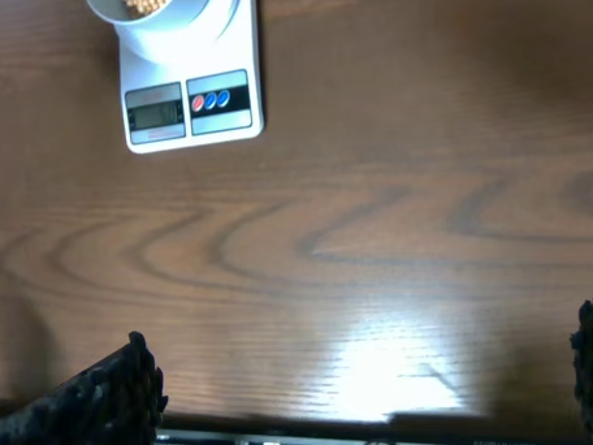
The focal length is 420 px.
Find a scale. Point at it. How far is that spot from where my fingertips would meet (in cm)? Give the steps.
Where the fingertips would meet: at (349, 363), depth ≈ 9.5 cm
Scale: at (191, 93), depth ≈ 41.1 cm
Ahead = object depth − fingertip depth = 41.1 − 9.5 = 31.6 cm
Right of the fingertips ≈ -15.5 cm
Down from the fingertips ≈ -14.8 cm
Total distance = √(ahead² + right² + down²) = √(31.6² + (-15.5)² + (-14.8)²) = 38.2 cm
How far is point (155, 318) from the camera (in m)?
0.436
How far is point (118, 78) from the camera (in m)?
0.461
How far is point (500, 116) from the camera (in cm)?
35.3
